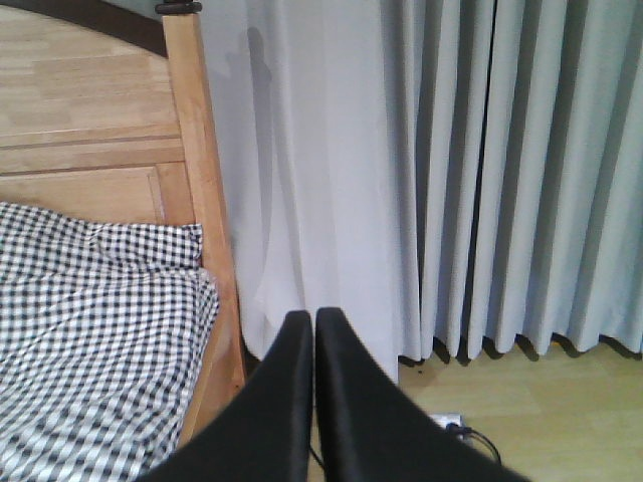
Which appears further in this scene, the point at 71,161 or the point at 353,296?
the point at 353,296

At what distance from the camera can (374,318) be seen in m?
1.21

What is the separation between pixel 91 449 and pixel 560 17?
3.926 feet

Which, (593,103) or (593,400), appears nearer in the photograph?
(593,103)

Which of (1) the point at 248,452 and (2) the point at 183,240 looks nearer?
(1) the point at 248,452

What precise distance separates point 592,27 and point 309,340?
4.380ft

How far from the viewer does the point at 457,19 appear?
3.520 feet

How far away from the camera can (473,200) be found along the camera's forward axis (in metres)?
1.31

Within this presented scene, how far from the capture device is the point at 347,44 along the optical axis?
1001 mm

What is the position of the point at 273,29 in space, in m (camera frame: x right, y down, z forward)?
(-0.079, -0.387, 1.022)

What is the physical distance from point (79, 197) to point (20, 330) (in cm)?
29.6

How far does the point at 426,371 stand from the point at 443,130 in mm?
719

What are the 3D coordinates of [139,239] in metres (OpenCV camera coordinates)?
(-0.353, 0.042, 1.021)

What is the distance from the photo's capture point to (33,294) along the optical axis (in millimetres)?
877

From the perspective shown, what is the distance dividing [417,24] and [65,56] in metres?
0.72

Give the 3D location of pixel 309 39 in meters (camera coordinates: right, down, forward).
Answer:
(-0.005, -0.361, 1.007)

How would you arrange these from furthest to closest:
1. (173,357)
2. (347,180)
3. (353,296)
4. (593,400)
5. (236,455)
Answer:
(593,400)
(353,296)
(347,180)
(173,357)
(236,455)

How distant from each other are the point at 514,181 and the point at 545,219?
156 millimetres

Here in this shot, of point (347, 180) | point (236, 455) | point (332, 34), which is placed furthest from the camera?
point (347, 180)

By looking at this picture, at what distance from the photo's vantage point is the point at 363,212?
1118 millimetres

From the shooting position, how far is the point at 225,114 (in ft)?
3.71

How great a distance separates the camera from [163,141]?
101.5cm

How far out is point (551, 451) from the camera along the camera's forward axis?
3.978 feet
